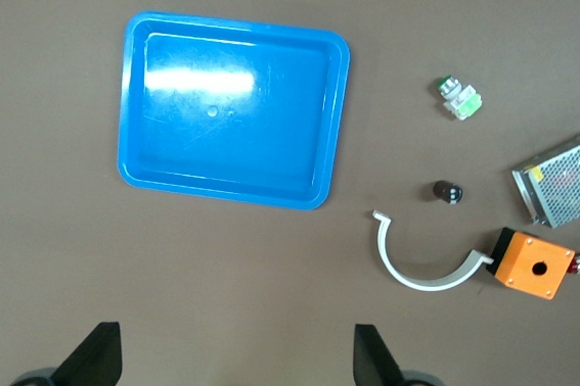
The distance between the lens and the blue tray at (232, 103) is 61.7 cm.
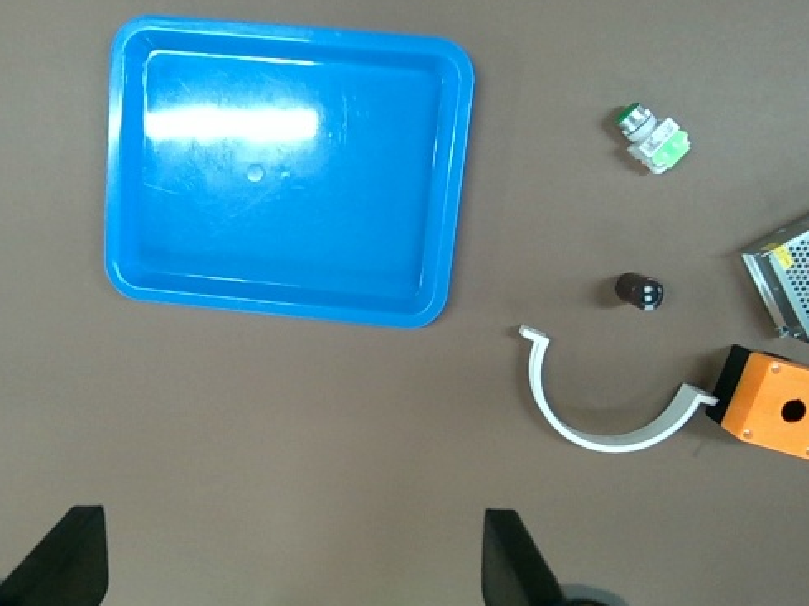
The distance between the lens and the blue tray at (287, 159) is 61.9 cm.
